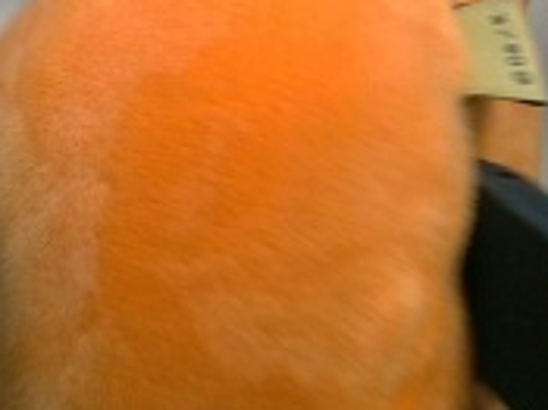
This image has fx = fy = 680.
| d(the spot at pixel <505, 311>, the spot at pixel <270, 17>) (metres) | 0.05 |
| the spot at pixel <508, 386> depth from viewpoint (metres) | 0.09 |
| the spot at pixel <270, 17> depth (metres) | 0.10 |
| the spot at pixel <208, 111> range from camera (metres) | 0.08 |
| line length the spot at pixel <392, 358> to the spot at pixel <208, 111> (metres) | 0.03 |
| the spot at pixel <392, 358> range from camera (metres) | 0.08 |
